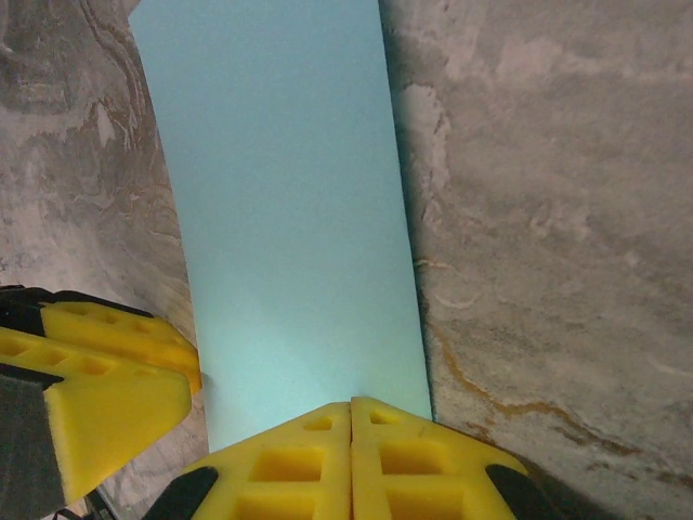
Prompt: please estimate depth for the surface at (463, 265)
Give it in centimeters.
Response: 6.8

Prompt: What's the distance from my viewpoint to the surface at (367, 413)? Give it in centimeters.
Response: 8.3

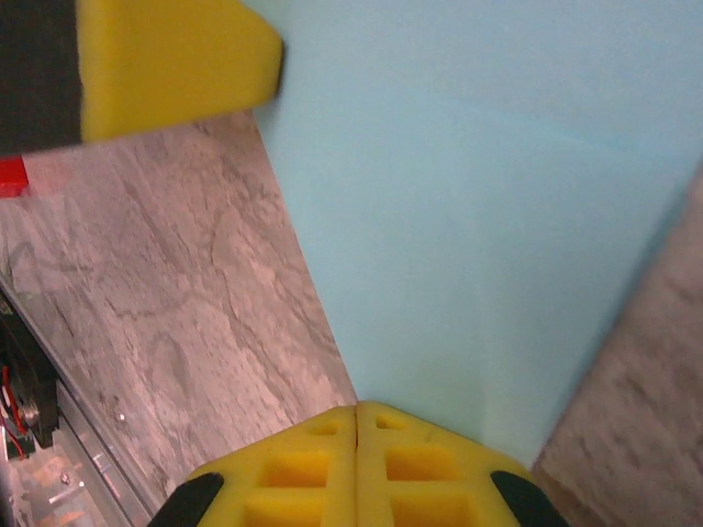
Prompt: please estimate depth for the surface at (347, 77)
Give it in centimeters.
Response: 8.2

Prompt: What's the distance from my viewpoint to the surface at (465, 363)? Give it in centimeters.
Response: 7.6

